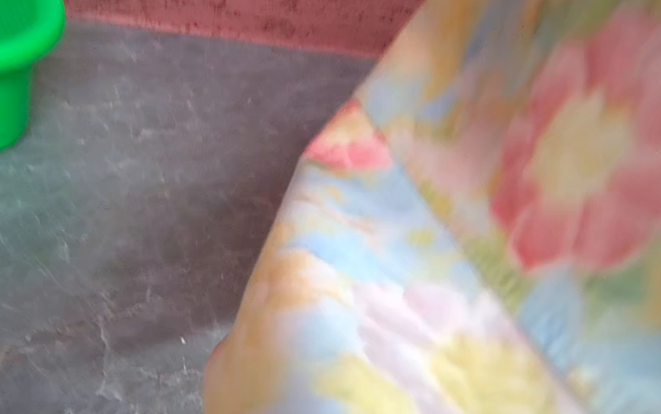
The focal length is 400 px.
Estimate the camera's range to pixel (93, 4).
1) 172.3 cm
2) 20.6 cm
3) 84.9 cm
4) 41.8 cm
4)
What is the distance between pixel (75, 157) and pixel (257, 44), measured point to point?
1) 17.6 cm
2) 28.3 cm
2)
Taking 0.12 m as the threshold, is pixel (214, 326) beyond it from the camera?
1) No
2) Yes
2)
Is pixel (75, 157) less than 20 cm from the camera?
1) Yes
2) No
2)
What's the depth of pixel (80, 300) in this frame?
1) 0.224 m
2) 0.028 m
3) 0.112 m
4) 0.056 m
1)
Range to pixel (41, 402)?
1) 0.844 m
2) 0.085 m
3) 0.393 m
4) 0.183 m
4)
